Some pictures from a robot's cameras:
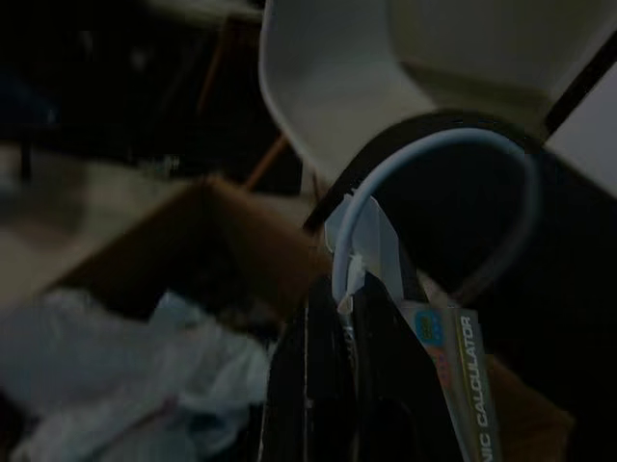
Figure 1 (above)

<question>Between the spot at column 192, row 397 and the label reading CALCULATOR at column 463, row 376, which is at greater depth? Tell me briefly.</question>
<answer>That would be the spot at column 192, row 397.</answer>
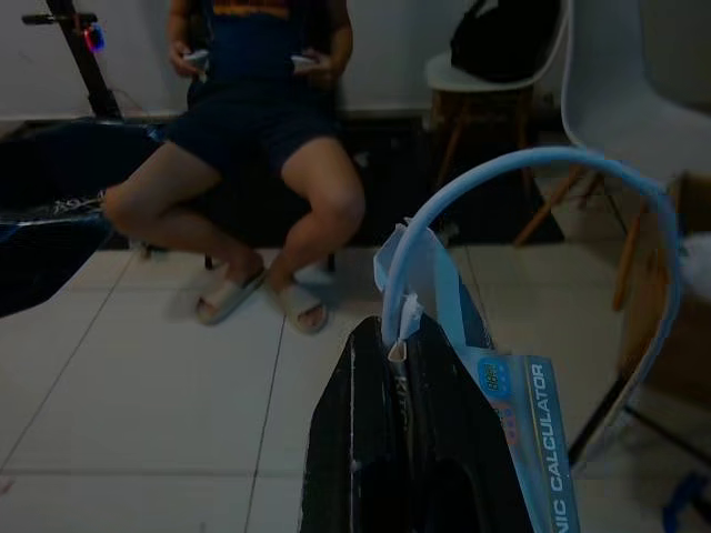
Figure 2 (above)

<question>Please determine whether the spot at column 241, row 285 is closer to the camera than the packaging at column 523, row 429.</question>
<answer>no</answer>
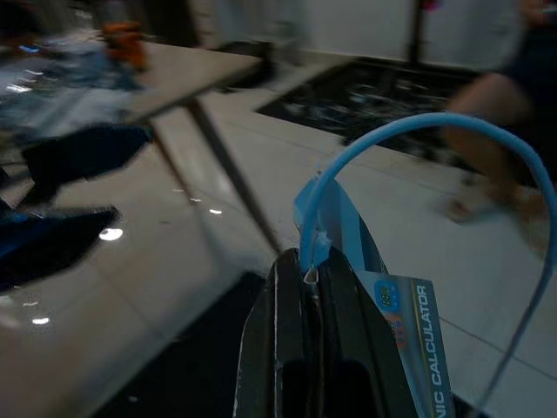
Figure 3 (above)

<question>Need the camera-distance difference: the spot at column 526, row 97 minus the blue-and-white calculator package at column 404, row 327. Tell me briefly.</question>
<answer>849 mm, approximately.</answer>
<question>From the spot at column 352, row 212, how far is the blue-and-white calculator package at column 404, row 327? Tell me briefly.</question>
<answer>48 mm</answer>
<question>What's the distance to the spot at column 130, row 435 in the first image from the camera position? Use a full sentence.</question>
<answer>The spot at column 130, row 435 in the first image sits about 273 mm away.</answer>
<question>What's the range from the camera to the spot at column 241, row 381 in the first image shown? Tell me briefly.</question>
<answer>Its depth is about 300 mm.</answer>
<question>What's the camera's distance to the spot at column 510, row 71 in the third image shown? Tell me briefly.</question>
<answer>It's about 961 mm away.</answer>
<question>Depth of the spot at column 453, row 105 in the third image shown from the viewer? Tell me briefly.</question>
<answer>988 mm.</answer>
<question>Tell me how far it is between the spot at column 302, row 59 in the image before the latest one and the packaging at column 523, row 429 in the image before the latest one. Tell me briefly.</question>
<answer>It's about 1069 mm.</answer>
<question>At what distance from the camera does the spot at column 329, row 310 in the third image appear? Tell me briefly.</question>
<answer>75 mm from the camera.</answer>
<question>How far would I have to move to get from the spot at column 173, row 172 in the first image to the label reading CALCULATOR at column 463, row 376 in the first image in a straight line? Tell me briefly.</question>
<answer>That's roughly 1109 mm.</answer>
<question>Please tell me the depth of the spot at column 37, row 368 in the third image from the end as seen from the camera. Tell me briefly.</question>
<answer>Looks like 275 mm.</answer>
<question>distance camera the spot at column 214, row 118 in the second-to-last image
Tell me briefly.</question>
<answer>Around 995 mm.</answer>
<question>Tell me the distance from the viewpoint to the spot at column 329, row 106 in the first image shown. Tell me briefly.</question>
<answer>Roughly 850 mm from the viewpoint.</answer>
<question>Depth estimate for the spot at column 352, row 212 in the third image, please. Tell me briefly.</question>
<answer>Around 141 mm.</answer>
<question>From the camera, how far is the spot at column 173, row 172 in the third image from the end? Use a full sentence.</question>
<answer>The spot at column 173, row 172 in the third image from the end sits about 1107 mm away.</answer>
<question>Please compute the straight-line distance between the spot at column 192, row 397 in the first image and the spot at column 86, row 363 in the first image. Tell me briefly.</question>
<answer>~80 mm</answer>
